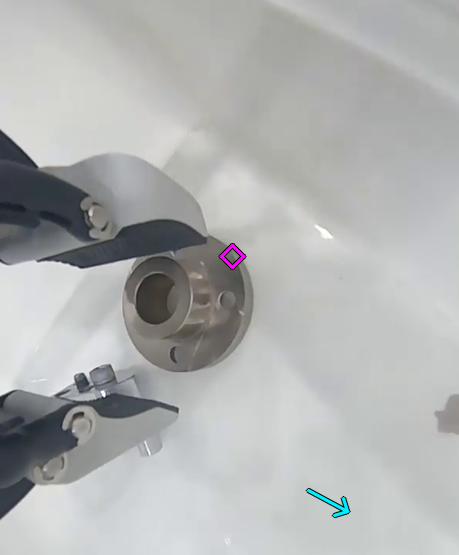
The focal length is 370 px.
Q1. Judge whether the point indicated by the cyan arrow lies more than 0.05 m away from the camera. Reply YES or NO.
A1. YES

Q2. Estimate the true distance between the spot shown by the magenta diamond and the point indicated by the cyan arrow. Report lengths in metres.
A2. About 0.093 m apart.

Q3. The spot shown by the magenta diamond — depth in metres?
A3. Around 0.139 m.

